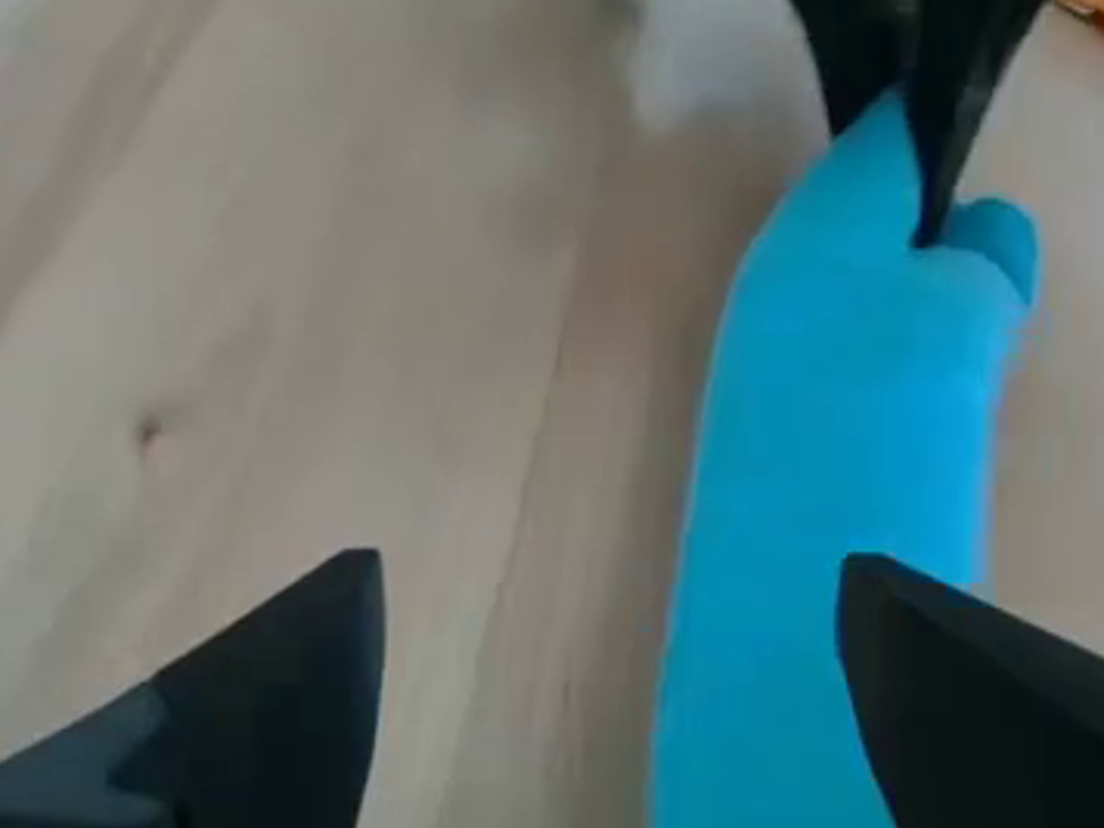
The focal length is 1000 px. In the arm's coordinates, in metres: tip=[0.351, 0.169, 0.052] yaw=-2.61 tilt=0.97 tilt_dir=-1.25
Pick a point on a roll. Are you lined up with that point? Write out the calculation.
Roll: pixel (835, 618)
Going straight down, the gripper lands at: (456, 763)
Gap right in the picture ≈ 0.016 m
Gap up in the picture ≈ -0.007 m (as if seen from straight overhead; perspective puts the point's pixel above the landing spot)
Picture right, in the arm's axes = (cos(yaw), sin(yaw)) = (cos(-2.61), sin(-2.61)) = (-0.862, -0.507)
Picture up, in the arm's axes = (-sin(yaw), cos(yaw)) = (0.507, -0.862)
Move = gap right × picture right + gap up × picture up = 0.016 × (-0.862, -0.507) + (-0.007) × (0.507, -0.862) = (-0.017, -0.002) m
Target = tip + move = (0.351, 0.169) + (-0.017, -0.002) = (0.334, 0.167) m
Length of the move = √((-0.017)² + (-0.002)²) = 0.017 m
Lined up (within 0.02 m)? 0.017 < 0.02, so yes
